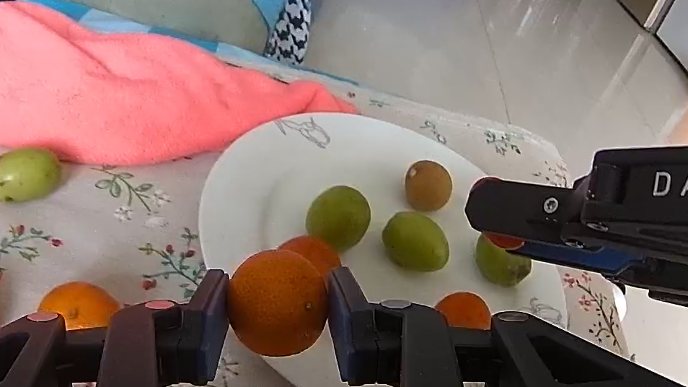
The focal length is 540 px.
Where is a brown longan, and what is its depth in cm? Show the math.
Pixel: (428, 185)
Edges: (404, 186), (452, 186)
Size in the image = 452 - 404 = 48 px
True size ≈ 2.8 cm
Distance from the camera = focal length * true size / size in the image = 540 * 2.8 / 48 = 31.5 cm
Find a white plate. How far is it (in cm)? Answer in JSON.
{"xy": [239, 188], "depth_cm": 27.0}
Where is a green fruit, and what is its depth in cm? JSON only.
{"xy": [23, 175], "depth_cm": 22.9}
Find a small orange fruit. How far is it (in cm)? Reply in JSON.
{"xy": [277, 303], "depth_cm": 13.0}
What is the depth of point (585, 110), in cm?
133.1
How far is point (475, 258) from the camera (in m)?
0.289
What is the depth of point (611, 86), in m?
1.566
